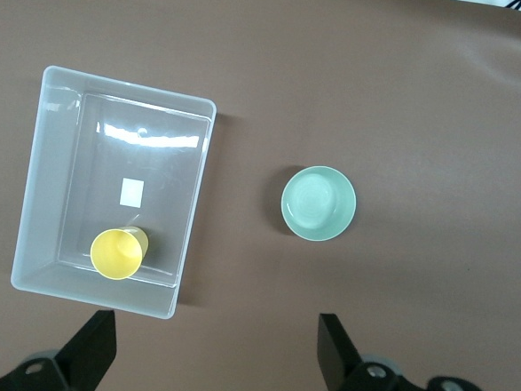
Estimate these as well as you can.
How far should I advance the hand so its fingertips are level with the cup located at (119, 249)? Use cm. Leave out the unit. 39.2
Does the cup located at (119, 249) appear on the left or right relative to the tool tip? left
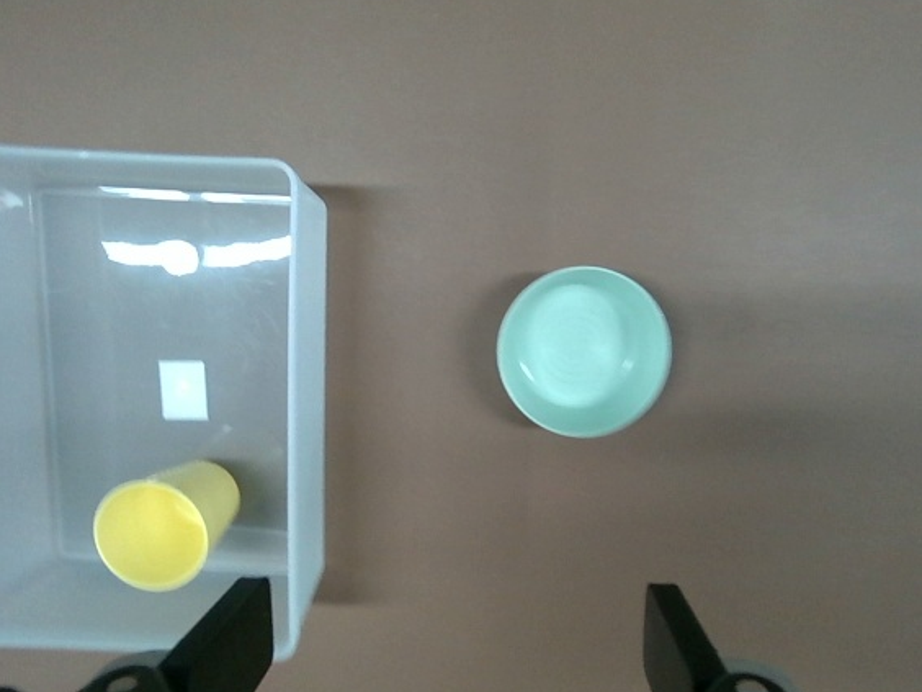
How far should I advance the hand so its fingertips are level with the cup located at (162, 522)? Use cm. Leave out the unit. 29.6
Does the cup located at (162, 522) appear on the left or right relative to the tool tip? left
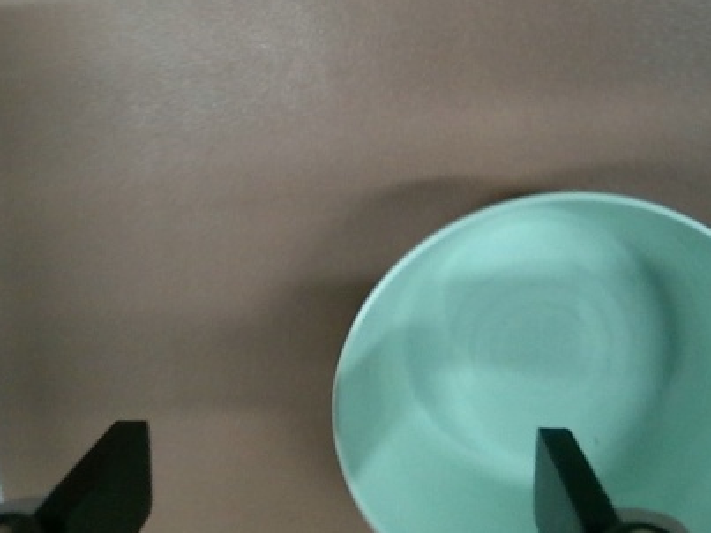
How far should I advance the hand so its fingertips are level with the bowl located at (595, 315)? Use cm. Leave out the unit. 4.8
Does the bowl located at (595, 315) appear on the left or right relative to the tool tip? right
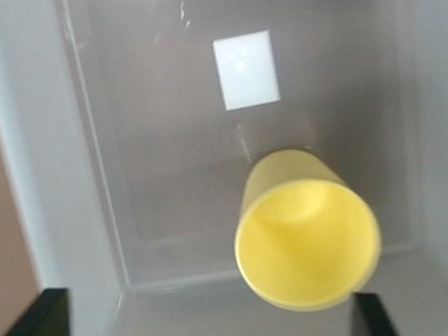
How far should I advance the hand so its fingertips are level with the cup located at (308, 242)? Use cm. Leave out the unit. 17.8
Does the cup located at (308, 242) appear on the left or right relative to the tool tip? right
